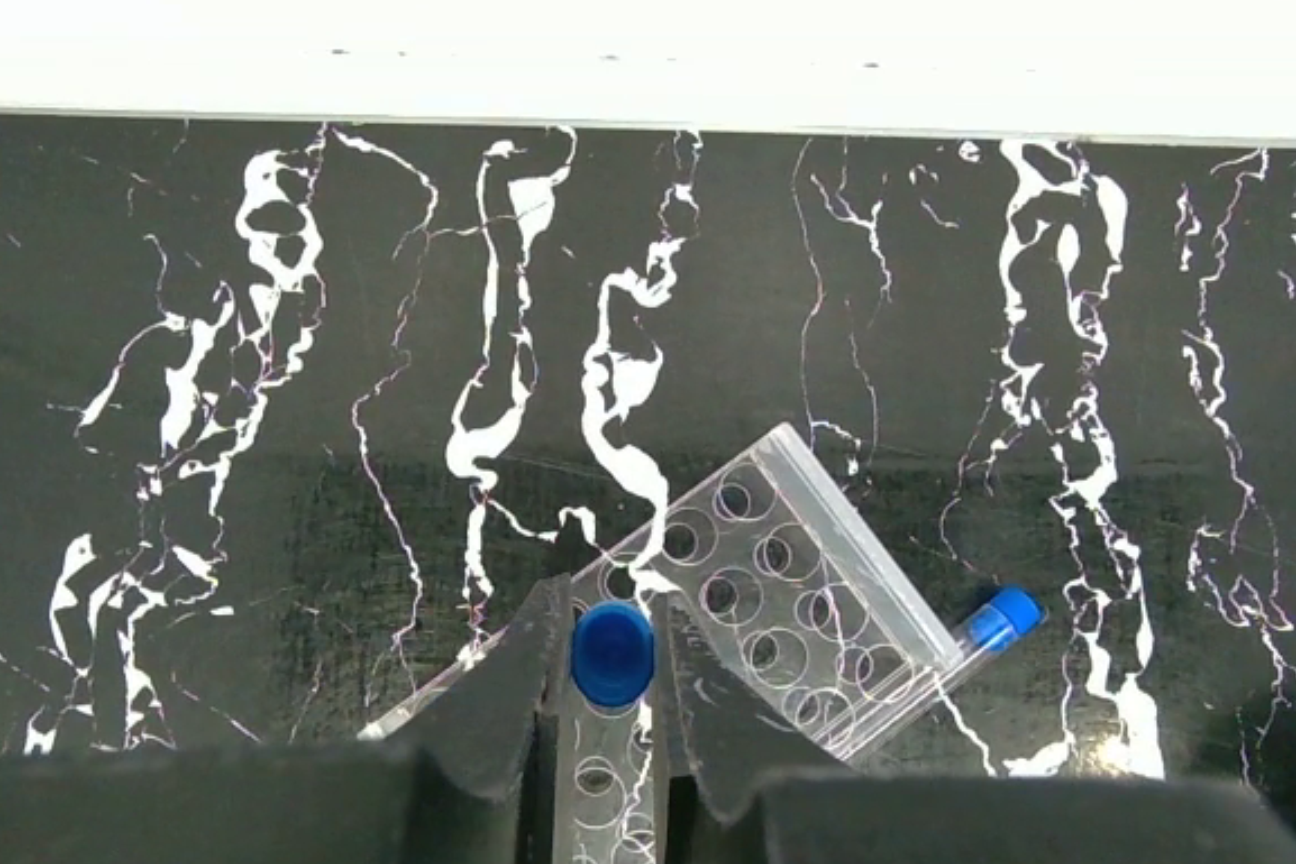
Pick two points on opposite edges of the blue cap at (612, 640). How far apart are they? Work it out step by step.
True span ≈ 1.5 cm
Edges: (612, 602), (612, 708)
Span in pixels = 708 - 602 = 106 px
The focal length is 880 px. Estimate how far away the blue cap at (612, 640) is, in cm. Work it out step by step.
Depth = focal length * true span / span in pixels = 880 * 1.5 / 106 = 12.5 cm
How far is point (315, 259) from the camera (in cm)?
26.0
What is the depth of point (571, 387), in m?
0.258
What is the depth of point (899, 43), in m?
0.266
